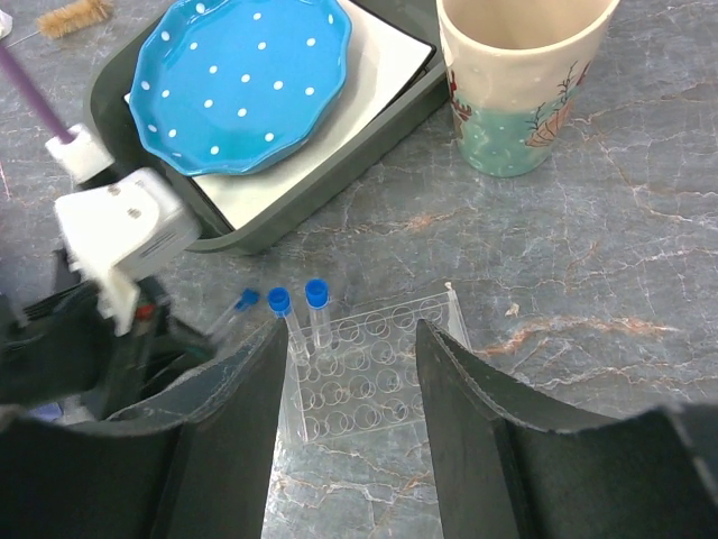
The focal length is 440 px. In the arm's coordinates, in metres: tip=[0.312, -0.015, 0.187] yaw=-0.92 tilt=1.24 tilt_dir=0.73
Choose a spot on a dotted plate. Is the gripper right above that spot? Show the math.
Dotted plate: at (238, 78)
Spot straight below the gripper: (408, 386)
Offset right in the picture ≈ -0.125 m
Offset up in the picture ≈ 0.251 m
Picture right, in the arm's axes = (cos(yaw), sin(yaw)) = (cos(-0.92), sin(-0.92)) = (0.606, -0.796)
Picture up, in the arm's axes = (-sin(yaw), cos(yaw)) = (0.796, 0.606)
Move = offset right × picture right + offset up × picture up = -0.125 × (0.606, -0.796) + 0.251 × (0.796, 0.606) = (0.124, 0.252) m
Goal = tip + move = (0.312, -0.015) + (0.124, 0.252) = (0.436, 0.237) m
Length of the move = √(0.124² + 0.252²) = 0.281 m
Lined up (within 0.02 m)? 0.281 ≥ 0.02, so no
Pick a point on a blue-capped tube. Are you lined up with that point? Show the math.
Blue-capped tube: at (318, 289)
Spot straight below the gripper: (408, 386)
Offset right in the picture ≈ -0.041 m
Offset up in the picture ≈ 0.048 m
Picture right, in the arm's axes = (cos(yaw), sin(yaw)) = (cos(-0.92), sin(-0.92)) = (0.606, -0.796)
Picture up, in the arm's axes = (-sin(yaw), cos(yaw)) = (0.796, 0.606)
Move = offset right × picture right + offset up × picture up = -0.041 × (0.606, -0.796) + 0.048 × (0.796, 0.606) = (0.013, 0.062) m
Goal = tip + move = (0.312, -0.015) + (0.013, 0.062) = (0.325, 0.047) m
Length of the move = √(0.013² + 0.062²) = 0.063 m
Lined up (within 0.02 m)? 0.063 ≥ 0.02, so no
